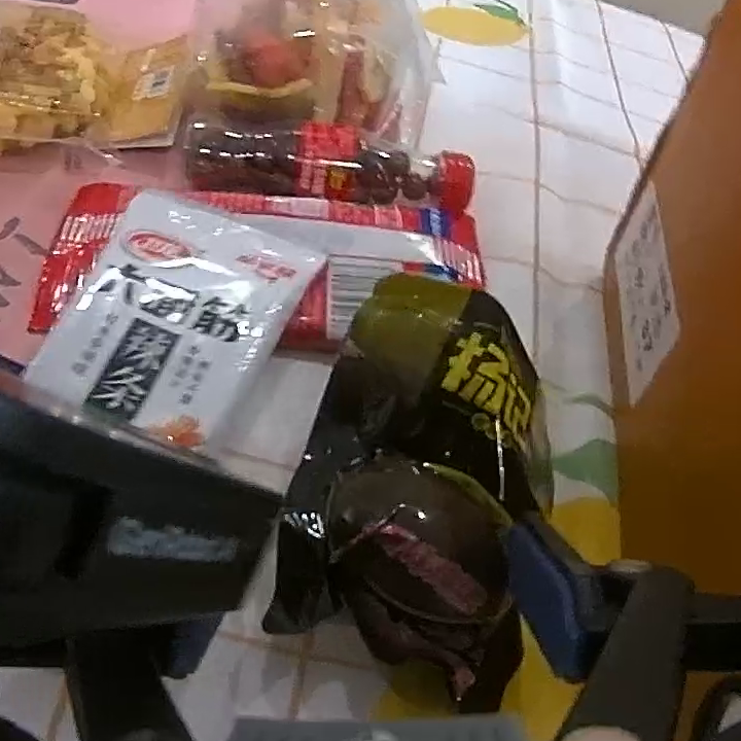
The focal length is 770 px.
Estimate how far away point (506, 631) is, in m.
0.136
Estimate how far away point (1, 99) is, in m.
0.233
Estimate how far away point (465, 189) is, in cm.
26.2
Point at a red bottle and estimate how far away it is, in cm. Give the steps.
Position in the image: (312, 160)
Endpoints: (186, 149), (475, 174)
Span in the image = sqrt((475 - 186)^2 + (174 - 149)^2) = 290 px
True span: about 10.0 cm
Depth = focal length * true span / span in the image = 770 * 10.0 / 290 = 26.6 cm
